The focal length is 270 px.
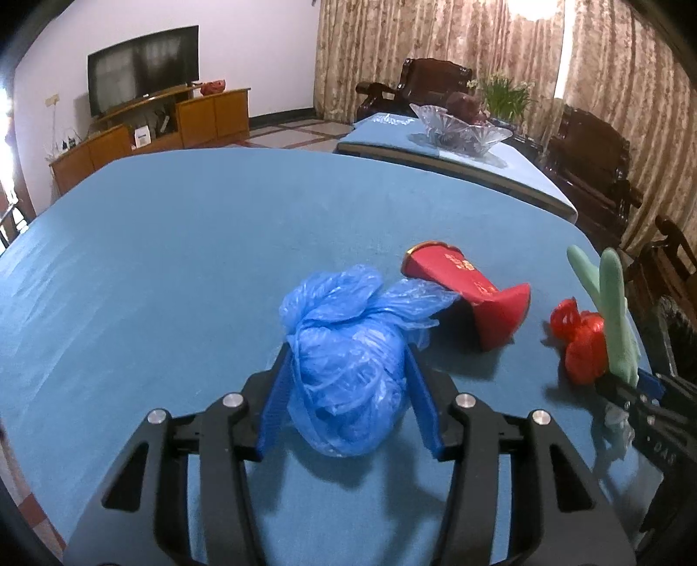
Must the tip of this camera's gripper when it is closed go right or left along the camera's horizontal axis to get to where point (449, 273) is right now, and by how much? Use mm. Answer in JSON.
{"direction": "right", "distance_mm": 56}

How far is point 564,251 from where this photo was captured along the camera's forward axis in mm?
280

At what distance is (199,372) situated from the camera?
0.143m

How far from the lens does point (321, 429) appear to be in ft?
0.300

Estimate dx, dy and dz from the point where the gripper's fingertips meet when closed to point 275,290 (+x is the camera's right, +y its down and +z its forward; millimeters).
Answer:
(-56, -31, 67)

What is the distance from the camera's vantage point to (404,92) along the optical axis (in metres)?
2.180

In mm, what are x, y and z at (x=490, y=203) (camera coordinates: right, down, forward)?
(210, -123, 347)

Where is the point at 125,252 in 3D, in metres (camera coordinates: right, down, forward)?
(-0.251, -0.037, 0.220)

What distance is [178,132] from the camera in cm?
181.5

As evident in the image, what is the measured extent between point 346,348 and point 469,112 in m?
0.664

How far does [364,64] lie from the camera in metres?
2.452

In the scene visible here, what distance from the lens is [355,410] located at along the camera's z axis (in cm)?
9.1

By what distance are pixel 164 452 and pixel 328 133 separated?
308.6cm

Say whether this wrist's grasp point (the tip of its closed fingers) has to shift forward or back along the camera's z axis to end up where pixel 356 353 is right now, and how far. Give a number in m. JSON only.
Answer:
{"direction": "back", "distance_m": 0.030}

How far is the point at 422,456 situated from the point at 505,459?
5.3 cm

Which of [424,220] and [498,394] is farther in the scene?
[424,220]

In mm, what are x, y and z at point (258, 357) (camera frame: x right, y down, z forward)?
(-56, 44, 156)

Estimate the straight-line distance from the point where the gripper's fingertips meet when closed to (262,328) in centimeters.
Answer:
7.1

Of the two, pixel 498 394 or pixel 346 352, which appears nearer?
pixel 346 352

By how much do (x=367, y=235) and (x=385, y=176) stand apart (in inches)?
6.42

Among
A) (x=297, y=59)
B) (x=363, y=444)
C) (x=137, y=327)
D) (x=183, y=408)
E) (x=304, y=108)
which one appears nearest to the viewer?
(x=363, y=444)

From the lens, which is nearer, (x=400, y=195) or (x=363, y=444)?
(x=363, y=444)

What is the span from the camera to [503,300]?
132 millimetres

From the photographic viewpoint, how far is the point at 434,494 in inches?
3.99

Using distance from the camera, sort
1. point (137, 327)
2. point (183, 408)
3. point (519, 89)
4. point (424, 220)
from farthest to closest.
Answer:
point (519, 89) > point (424, 220) > point (137, 327) > point (183, 408)

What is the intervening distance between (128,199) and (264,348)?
396 mm

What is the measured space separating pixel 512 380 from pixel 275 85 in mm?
3733
